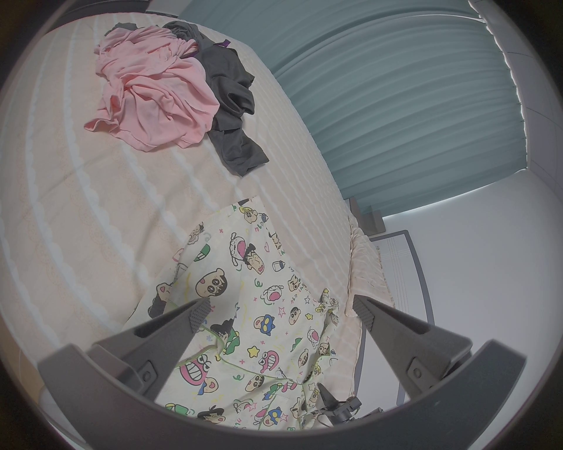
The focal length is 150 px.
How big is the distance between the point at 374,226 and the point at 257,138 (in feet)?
4.661

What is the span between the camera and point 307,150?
794 mm

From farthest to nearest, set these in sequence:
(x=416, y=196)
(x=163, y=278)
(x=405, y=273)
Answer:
(x=416, y=196) → (x=405, y=273) → (x=163, y=278)

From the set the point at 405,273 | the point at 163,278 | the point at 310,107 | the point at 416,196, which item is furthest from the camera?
the point at 416,196

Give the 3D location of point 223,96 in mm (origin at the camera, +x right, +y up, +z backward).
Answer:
(-124, 277, -254)

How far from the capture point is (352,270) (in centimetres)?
77.0

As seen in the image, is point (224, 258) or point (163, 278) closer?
point (163, 278)

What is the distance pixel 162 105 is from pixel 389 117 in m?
1.470

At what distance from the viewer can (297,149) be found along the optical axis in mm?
667

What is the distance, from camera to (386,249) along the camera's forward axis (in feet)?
3.704

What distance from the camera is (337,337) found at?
19.27 inches

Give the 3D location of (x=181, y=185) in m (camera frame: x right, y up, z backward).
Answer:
(-0.160, 0.064, -0.213)

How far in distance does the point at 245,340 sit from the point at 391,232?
5.013 feet

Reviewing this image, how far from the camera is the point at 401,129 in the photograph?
921mm

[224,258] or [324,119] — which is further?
[324,119]

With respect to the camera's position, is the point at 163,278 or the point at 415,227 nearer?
the point at 163,278

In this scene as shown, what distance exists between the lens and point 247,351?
0.694ft

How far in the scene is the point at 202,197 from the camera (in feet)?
0.785

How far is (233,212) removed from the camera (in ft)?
0.922

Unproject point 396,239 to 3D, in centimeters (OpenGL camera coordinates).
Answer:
(102.7, -12.8, -114.0)

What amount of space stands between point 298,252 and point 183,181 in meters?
0.333

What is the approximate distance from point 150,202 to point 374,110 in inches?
58.85

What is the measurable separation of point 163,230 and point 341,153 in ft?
4.767
